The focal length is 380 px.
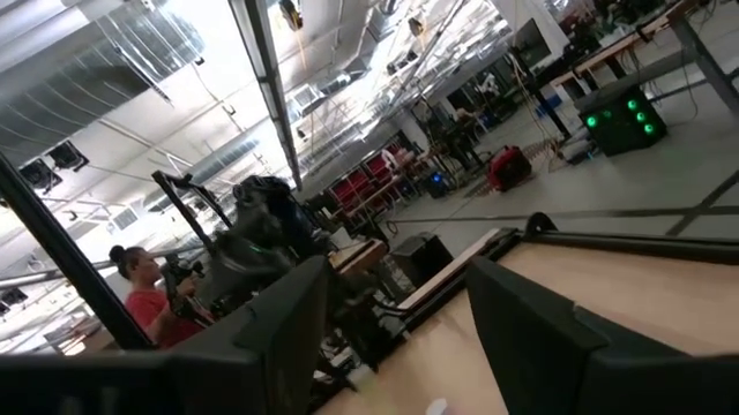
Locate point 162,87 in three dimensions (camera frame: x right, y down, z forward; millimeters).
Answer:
(-1851, -1063, 3331)

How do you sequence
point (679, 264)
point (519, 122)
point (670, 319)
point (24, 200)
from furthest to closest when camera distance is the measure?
point (519, 122) → point (24, 200) → point (679, 264) → point (670, 319)

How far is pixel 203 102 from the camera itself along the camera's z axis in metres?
4.029

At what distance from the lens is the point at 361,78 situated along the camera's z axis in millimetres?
5463

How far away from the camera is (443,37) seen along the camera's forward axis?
5336 millimetres

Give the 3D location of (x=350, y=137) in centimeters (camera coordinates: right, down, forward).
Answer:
(-26.2, -99.3, 549.7)

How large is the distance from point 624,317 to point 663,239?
5.09 inches

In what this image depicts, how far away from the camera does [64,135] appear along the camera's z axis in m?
2.594

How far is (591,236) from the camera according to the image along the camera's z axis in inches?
23.42

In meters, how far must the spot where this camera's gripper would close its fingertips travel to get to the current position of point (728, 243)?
0.466

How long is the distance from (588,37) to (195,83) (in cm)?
354.0

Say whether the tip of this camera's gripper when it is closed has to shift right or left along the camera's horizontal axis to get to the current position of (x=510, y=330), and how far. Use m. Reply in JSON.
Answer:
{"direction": "right", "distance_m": 0.021}

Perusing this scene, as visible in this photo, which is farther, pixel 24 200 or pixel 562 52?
pixel 562 52

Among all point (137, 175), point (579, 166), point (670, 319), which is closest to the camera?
point (670, 319)

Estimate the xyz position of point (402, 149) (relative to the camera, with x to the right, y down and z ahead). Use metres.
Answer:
(0.504, -0.829, 5.532)

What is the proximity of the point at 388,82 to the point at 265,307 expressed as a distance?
5.703 meters

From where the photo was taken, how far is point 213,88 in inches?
153.98

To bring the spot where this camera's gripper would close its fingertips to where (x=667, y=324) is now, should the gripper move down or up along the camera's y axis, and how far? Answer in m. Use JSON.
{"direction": "down", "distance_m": 0.102}

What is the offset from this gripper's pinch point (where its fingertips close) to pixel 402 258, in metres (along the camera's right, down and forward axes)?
(0.238, 0.372, 2.623)

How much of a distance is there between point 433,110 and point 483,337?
18.513 ft

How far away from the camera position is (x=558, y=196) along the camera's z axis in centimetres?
339.2

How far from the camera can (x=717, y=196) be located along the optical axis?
1.912 metres

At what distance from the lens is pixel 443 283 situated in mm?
836

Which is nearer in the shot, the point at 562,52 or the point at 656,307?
the point at 656,307

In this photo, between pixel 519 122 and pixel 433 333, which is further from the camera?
pixel 519 122

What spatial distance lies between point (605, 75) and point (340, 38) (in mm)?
3107

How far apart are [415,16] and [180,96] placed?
341.2cm
